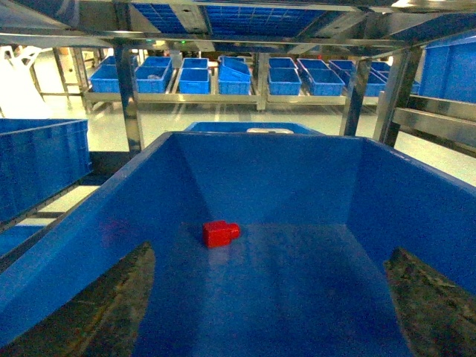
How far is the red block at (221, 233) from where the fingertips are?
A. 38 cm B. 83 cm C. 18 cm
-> A. 38 cm
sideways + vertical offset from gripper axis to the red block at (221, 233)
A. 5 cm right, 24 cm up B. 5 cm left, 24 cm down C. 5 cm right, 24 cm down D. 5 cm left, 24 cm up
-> B. 5 cm left, 24 cm down
